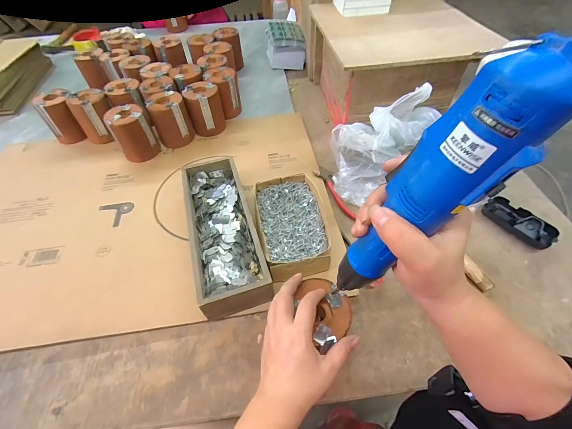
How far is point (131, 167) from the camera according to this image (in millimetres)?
624

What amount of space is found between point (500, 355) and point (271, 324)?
0.666 feet

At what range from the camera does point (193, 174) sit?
1.749 feet

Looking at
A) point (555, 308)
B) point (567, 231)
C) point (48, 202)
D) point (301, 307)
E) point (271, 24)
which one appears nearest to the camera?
point (301, 307)

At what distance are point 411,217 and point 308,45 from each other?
80.7 centimetres

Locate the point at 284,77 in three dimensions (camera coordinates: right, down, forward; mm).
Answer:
(-3, -415, 851)

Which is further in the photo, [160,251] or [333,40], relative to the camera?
[333,40]

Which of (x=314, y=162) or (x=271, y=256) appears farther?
(x=314, y=162)

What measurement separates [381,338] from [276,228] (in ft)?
0.753

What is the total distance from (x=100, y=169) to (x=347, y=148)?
0.537m

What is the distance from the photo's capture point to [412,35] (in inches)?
21.77

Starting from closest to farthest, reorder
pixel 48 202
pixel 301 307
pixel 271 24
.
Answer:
pixel 301 307
pixel 48 202
pixel 271 24

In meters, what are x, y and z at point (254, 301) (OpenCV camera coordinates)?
(-0.043, 0.119, 0.387)

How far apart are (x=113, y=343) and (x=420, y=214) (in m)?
0.450

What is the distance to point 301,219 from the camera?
489 millimetres

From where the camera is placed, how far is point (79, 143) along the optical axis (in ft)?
2.239

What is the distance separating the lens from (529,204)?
1.802ft

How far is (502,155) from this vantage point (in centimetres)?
13.5

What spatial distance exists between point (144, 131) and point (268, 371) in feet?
1.776

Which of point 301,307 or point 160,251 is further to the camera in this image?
point 160,251

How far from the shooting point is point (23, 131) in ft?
2.379

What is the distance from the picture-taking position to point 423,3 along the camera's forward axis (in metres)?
0.647

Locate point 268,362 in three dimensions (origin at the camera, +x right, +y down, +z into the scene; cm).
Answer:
(-1.7, 15.1, 28.8)
